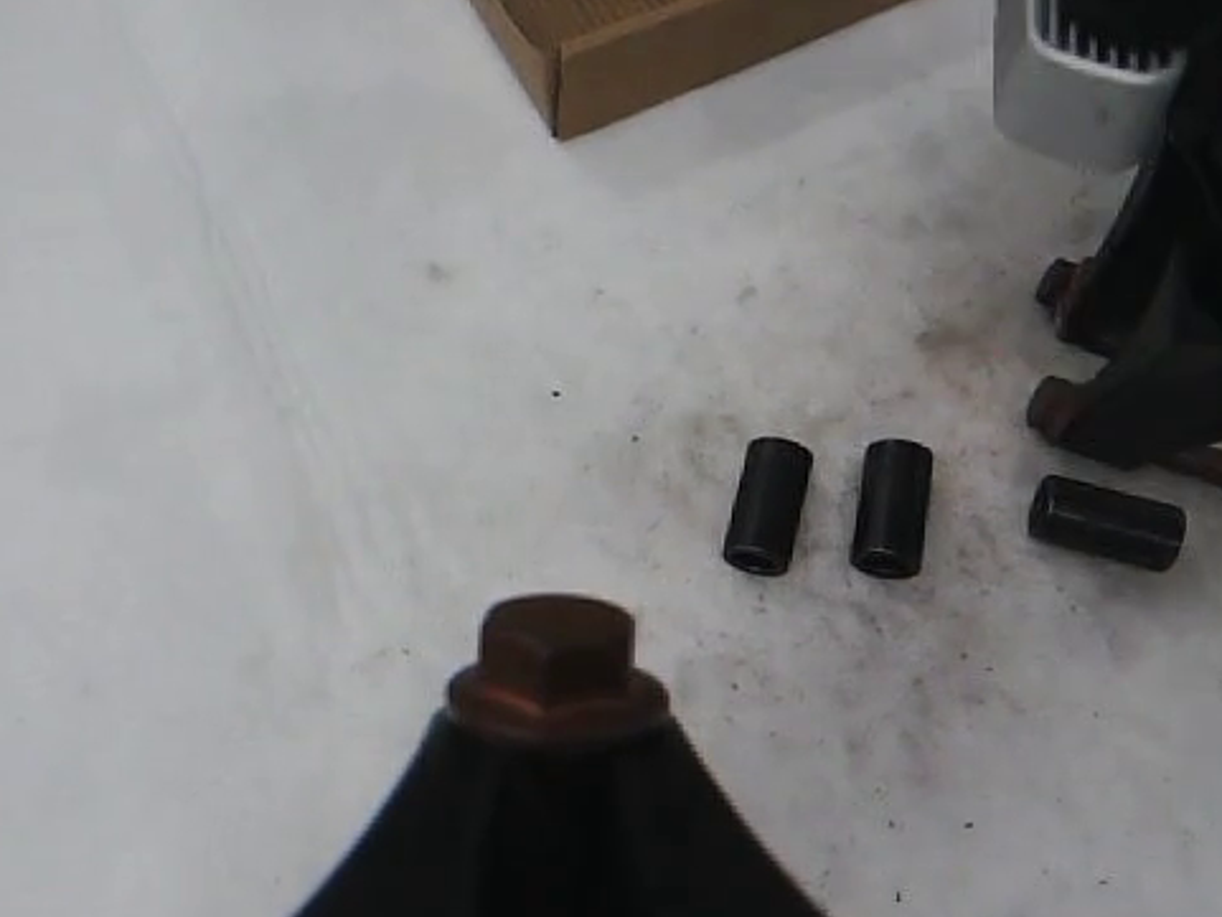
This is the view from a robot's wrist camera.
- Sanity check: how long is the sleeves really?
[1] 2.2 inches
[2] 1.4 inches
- [2]
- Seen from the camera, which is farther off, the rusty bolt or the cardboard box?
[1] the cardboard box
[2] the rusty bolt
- [1]
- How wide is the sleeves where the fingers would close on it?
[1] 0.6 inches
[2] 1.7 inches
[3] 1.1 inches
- [1]
